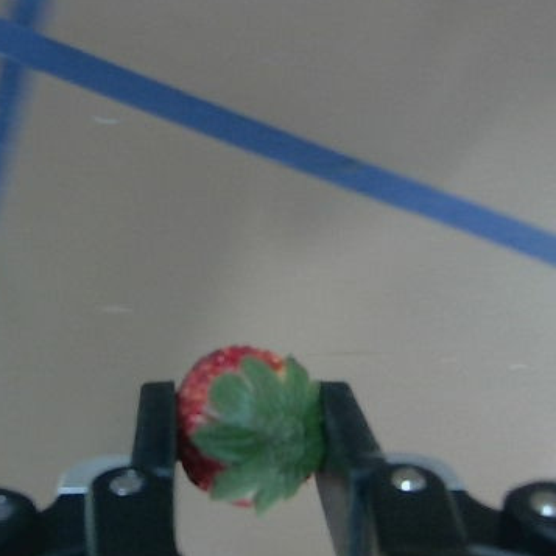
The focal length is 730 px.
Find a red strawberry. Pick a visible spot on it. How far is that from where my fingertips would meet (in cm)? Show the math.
Where the fingertips would meet: at (246, 427), depth ≈ 15.9 cm
Red strawberry: at (246, 401), depth ≈ 13.0 cm
Forward = object depth - fingertip depth = 13.0 - 15.9 = -2.9 cm
Right of the fingertips ≈ -0.2 cm
Down from the fingertips ≈ -1.2 cm
Straight-line distance = sqrt(forward^2 + right^2 + down^2) = sqrt((-2.9)^2 + (-0.2)^2 + (-1.2)^2) = 3.1 cm
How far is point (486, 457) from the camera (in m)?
0.288
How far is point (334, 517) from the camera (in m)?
0.138
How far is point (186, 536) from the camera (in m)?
0.316
